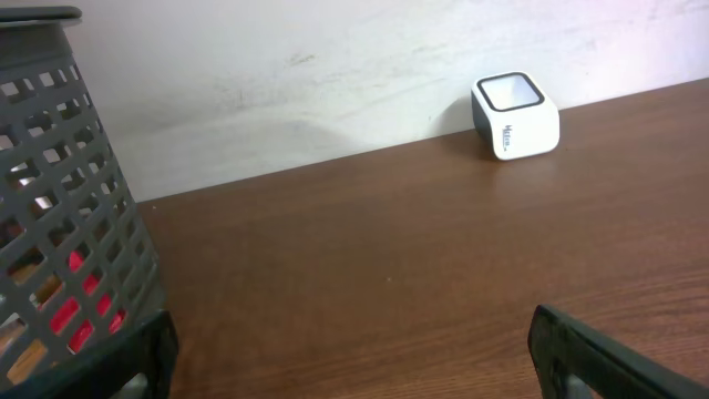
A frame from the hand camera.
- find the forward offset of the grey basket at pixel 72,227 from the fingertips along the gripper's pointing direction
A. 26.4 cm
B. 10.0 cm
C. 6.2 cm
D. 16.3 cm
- D. 16.3 cm
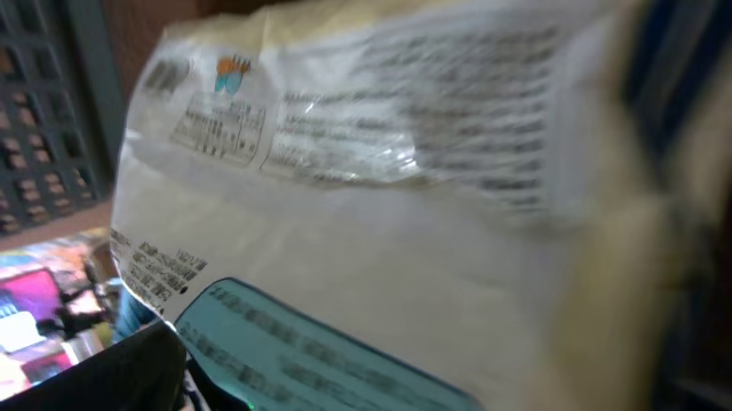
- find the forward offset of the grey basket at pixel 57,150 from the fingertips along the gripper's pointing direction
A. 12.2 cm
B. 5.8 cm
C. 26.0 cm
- C. 26.0 cm
